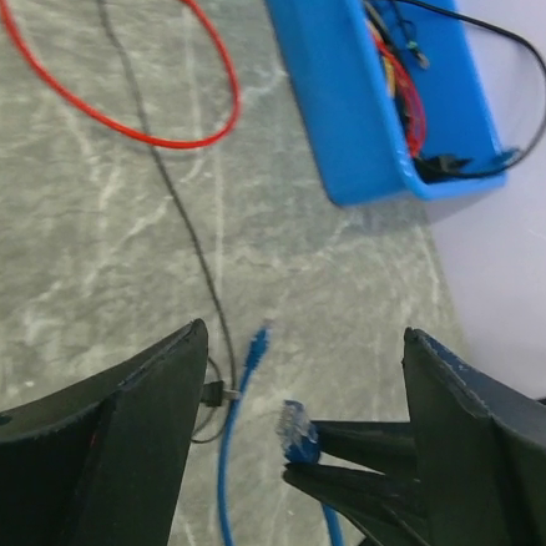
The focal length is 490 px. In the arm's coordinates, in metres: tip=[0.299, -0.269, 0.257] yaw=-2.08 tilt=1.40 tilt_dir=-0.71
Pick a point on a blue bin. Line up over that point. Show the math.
Blue bin: pixel (329, 51)
Spot straight below the gripper: (23, 412)
Error right in the image ≈ 0.173 m
Error up in the image ≈ 0.388 m
Image right, in the arm's axes = (cos(yaw), sin(yaw)) = (cos(-2.08), sin(-2.08)) = (-0.487, -0.873)
Image up, in the arm's axes = (-sin(yaw), cos(yaw)) = (0.873, -0.487)
Move = error right × image right + error up × image up = 0.173 × (-0.487, -0.873) + 0.388 × (0.873, -0.487) = (0.254, -0.340) m
Goal = tip + move = (0.299, -0.269) + (0.254, -0.340) = (0.553, -0.609) m
Distance to move = √(0.254² + (-0.340)²) = 0.424 m
Lined up already (within 0.02 m)? 0.424 ≥ 0.02, so no
